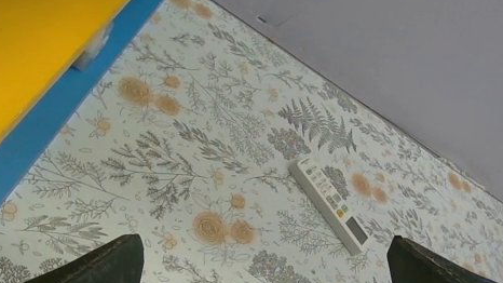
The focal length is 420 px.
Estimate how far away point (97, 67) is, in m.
0.46
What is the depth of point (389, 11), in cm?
65.3
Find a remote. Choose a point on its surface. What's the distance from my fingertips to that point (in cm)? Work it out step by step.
Where the fingertips would meet: at (266, 247), depth: about 14.9 cm
Remote: at (306, 170), depth: about 57.0 cm
Ahead = object depth - fingertip depth = 57.0 - 14.9 = 42.1 cm
Right of the fingertips: about 5.0 cm
Down from the fingertips: about -5.3 cm
Distance = sqrt(ahead^2 + right^2 + down^2) = sqrt(42.1^2 + 5.0^2 + (-5.3)^2) = 42.7 cm
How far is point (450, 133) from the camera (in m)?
0.83
